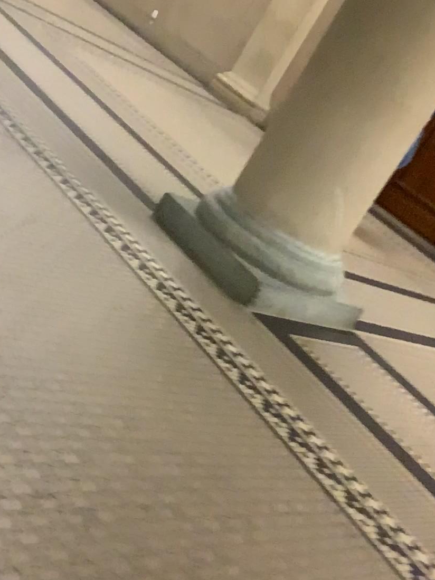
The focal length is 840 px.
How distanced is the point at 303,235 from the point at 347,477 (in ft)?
4.23

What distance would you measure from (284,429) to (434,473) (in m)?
0.62

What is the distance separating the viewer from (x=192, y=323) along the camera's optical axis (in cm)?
270

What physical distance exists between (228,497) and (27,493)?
540mm

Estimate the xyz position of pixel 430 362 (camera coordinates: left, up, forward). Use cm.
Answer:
(-97, -33, 385)

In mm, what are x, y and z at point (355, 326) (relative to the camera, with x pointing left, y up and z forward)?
(-605, -162, 3719)

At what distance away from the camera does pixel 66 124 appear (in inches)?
156

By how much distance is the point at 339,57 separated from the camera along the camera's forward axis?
3.23 meters

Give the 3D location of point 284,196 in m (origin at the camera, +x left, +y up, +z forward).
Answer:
(-0.26, 0.37, 3.34)

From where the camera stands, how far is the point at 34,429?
5.61 ft

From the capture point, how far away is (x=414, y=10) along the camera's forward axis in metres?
3.05

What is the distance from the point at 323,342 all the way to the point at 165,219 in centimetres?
82

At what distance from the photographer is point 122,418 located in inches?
76.7

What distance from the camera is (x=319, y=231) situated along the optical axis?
340 centimetres

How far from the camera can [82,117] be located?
4244mm

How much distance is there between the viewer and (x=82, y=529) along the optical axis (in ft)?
4.99
